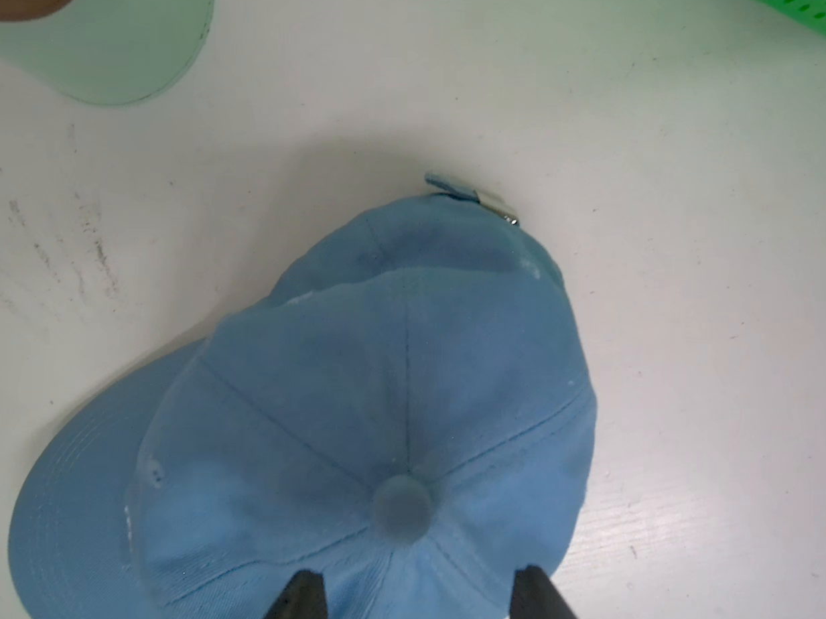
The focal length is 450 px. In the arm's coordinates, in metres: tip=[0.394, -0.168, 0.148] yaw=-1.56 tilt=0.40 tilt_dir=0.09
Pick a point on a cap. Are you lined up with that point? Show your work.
Cap: pixel (364, 441)
Spot straight below the gripper: (423, 542)
Error right in the picture ≈ -0.015 m
Error up in the picture ≈ 0.023 m
Picture right, in the arm's axes = (cos(yaw), sin(yaw)) = (cos(-1.56), sin(-1.56)) = (0.011, -1.000)
Picture up, in the arm's axes = (-sin(yaw), cos(yaw)) = (1.000, 0.011)
Move = error right × picture right + error up × picture up = -0.015 × (0.011, -1.000) + 0.023 × (1.000, 0.011) = (0.023, 0.015) m
Goal = tip + move = (0.394, -0.168) + (0.023, 0.015) = (0.417, -0.153) m
Distance to move = √(0.023² + 0.015²) = 0.027 m
Lined up (within 0.02 m)? 0.027 ≥ 0.02, so no
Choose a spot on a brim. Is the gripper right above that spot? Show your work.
Brim: pixel (78, 585)
Spot straight below the gripper: (423, 542)
Error right in the picture ≈ -0.188 m
Error up in the picture ≈ -0.084 m
Picture right, in the arm's axes = (cos(yaw), sin(yaw)) = (cos(-1.56), sin(-1.56)) = (0.011, -1.000)
Picture up, in the arm's axes = (-sin(yaw), cos(yaw)) = (1.000, 0.011)
Move = error right × picture right + error up × picture up = -0.188 × (0.011, -1.000) + (-0.084) × (1.000, 0.011) = (-0.086, 0.187) m
Goal = tip + move = (0.394, -0.168) + (-0.086, 0.187) = (0.308, 0.019) m
Distance to move = √((-0.086)² + 0.187²) = 0.206 m
Lined up (within 0.02 m)? 0.206 ≥ 0.02, so no
